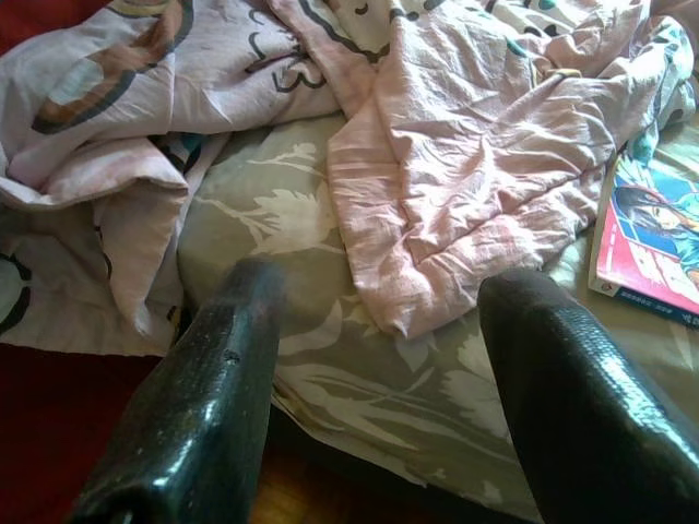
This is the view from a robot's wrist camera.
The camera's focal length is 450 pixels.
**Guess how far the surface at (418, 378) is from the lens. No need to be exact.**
13 inches

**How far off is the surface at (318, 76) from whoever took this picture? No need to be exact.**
16 inches

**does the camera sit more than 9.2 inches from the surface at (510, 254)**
Yes

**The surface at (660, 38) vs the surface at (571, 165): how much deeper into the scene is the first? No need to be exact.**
3 inches

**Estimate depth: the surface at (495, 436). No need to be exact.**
13 inches

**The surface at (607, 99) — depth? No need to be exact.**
15 inches

